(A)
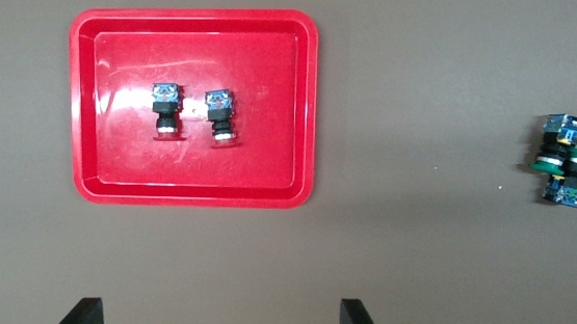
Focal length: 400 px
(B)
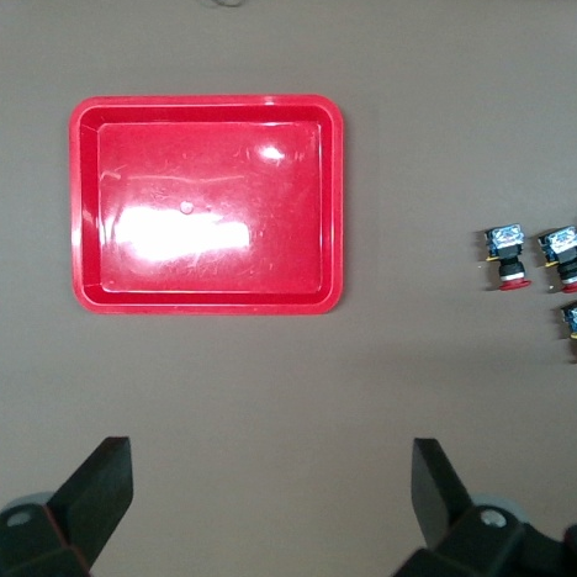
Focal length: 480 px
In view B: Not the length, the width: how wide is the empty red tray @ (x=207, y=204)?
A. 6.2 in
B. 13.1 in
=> B
